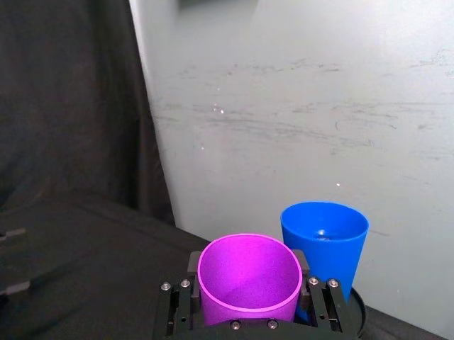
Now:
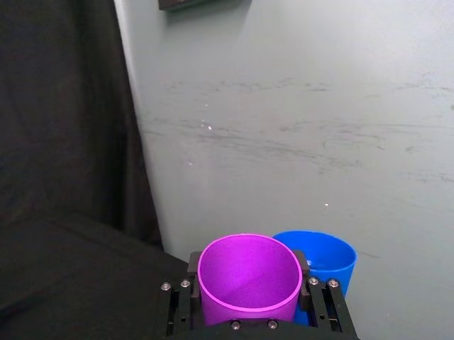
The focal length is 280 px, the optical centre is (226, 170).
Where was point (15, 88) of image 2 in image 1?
[34, 73]
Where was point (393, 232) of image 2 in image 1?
[404, 210]
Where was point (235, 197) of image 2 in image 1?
[248, 179]
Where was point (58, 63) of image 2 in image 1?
[74, 49]
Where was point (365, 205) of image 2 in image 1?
[377, 184]
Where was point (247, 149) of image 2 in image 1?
[259, 132]
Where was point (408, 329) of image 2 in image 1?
[417, 304]
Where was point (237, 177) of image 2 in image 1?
[249, 160]
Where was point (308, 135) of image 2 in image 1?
[320, 116]
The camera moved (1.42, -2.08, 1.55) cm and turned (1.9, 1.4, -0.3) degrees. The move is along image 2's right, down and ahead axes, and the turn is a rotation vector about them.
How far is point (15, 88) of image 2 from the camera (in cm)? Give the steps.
Same point in image 1: (34, 73)
Lens distortion: small
Corrected for the turn = (34, 73) rotated by (-1.9, -1.4, 0.3) degrees = (26, 81)
Shift in x = 26 − 15 = 11 px
Pixels from centre = 26 − 226 = -200 px
Depth = (focal length × move right − pixels from centre × move ahead) ÷ shift = (280 × 1.42 − (-200) × 1.55) ÷ 11 = (397.6 − (-310)) ÷ 11 = 707.6 ÷ 11 = 64.3 cm
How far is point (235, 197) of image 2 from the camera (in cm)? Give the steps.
Same point in image 1: (248, 179)
Lens distortion: small
Corrected for the turn = (248, 179) rotated by (-1.9, -1.4, 0.3) degrees = (241, 188)
Shift in y = 188 − 197 = -9 px, too small to triangulate
Estimated depth ≈ 75.2 cm
